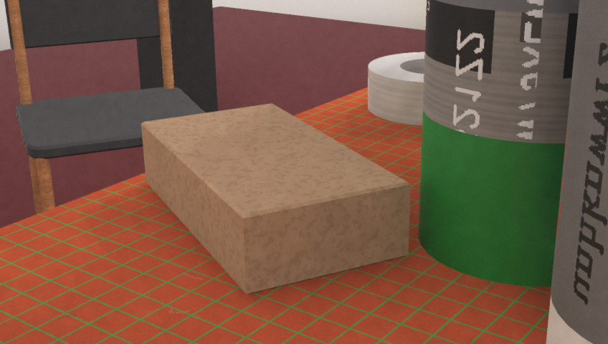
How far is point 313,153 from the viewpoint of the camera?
25.5 centimetres

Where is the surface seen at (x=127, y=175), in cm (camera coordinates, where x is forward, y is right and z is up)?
(299.9, -62.9, -1.4)

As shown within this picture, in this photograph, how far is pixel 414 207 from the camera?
274mm

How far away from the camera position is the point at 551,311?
7.34 inches

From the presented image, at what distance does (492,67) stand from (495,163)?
0.025 m

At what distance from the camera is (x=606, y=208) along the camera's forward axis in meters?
0.159

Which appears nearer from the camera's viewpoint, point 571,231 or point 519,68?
point 571,231

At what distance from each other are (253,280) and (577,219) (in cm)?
8.7

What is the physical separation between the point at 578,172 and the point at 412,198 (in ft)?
0.385

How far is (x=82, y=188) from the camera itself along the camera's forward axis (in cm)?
288.6

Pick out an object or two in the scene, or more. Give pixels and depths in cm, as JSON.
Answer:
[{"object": "box", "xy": [275, 195], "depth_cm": 22.4}]

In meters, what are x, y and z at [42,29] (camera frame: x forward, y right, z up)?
(2.160, -0.672, 0.368)

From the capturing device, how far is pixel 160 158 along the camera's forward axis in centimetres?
27.5

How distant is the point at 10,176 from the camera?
300.9 centimetres

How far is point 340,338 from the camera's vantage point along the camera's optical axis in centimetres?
20.0

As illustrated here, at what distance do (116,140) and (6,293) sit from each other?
5.678ft

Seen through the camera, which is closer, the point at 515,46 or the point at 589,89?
the point at 589,89
